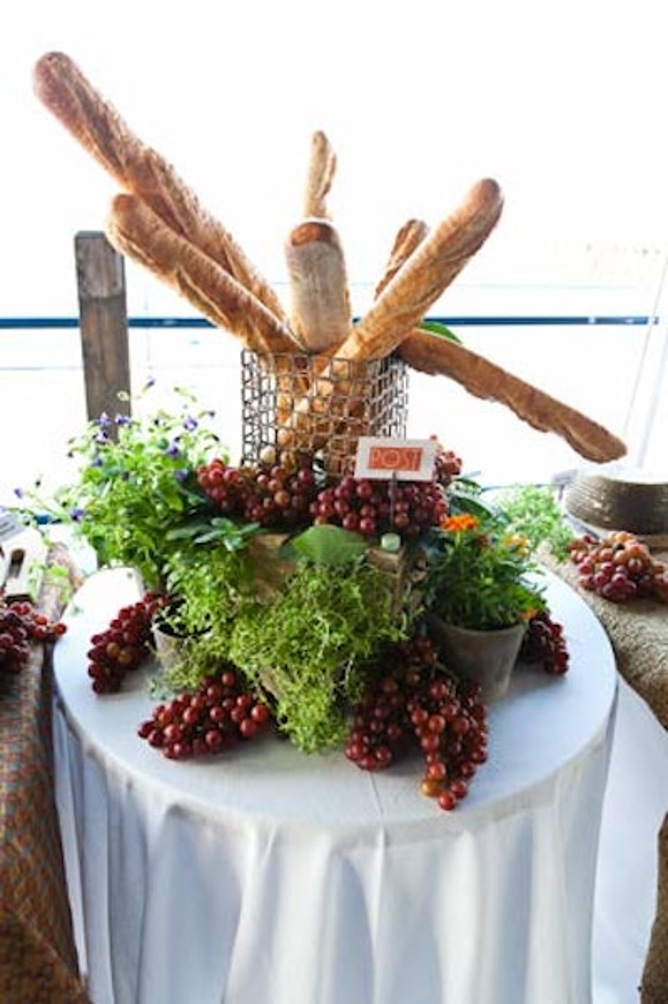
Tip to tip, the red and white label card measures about 10 cm.
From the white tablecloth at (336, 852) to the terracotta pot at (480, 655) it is 32 cm.
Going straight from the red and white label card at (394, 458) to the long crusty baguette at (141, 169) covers 49 cm.
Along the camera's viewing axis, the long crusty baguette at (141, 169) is 132 cm out.
